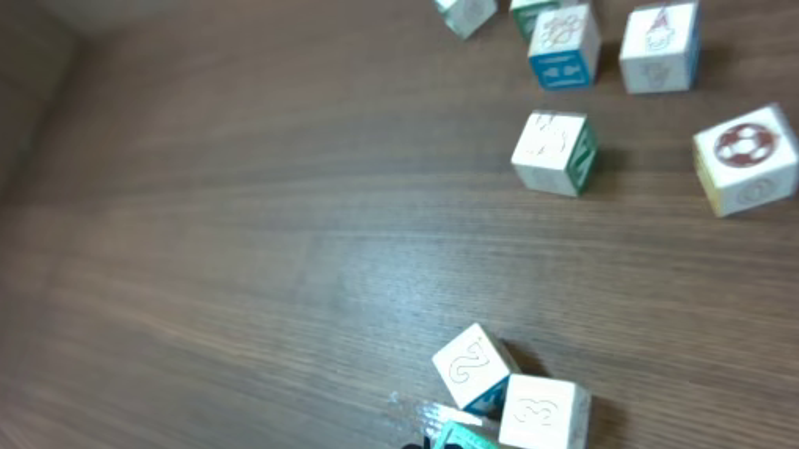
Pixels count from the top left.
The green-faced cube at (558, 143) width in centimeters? 4.0 cm
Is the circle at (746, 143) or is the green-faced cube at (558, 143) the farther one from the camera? The green-faced cube
